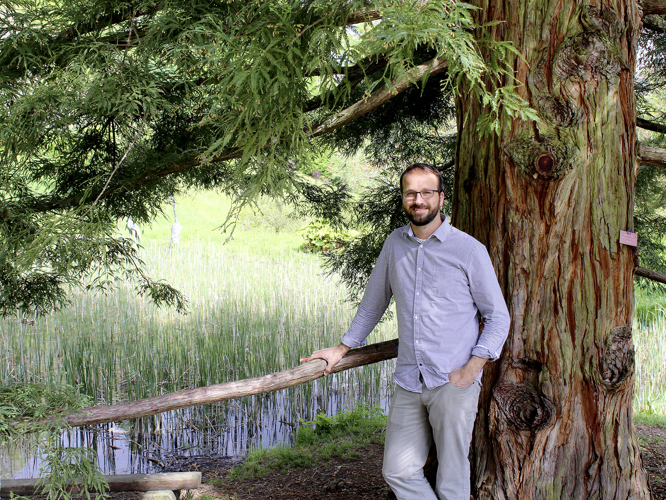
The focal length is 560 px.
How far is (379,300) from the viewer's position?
8.35 ft

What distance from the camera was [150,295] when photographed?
3747 millimetres

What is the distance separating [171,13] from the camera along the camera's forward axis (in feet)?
7.77

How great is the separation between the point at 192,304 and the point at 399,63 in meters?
6.41

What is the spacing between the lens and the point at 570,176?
91.7 inches

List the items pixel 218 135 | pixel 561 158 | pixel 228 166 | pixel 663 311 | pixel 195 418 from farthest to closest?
1. pixel 663 311
2. pixel 195 418
3. pixel 228 166
4. pixel 218 135
5. pixel 561 158

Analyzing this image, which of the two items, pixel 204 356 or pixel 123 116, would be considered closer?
pixel 123 116

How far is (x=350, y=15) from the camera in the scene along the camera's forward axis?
173 centimetres

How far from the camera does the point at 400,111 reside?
4.31 metres

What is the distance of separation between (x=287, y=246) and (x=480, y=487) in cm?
1214

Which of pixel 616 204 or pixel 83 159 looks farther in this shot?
pixel 83 159

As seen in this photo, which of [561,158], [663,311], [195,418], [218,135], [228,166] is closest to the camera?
[561,158]

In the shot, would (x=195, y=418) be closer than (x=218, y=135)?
No

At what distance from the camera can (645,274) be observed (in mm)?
3092

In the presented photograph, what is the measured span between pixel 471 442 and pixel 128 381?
13.5 ft

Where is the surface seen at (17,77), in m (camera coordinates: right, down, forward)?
(-1.40, -0.76, 2.51)

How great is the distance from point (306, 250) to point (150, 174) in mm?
10852

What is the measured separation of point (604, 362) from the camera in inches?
92.3

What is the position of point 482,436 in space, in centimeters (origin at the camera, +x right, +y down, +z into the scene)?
(67, 83, 251)

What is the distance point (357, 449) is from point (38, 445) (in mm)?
2765

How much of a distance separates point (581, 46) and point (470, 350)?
1320 mm

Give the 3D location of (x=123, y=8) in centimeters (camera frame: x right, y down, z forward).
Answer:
(-94, -108, 253)

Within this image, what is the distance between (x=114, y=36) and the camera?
2.53 meters
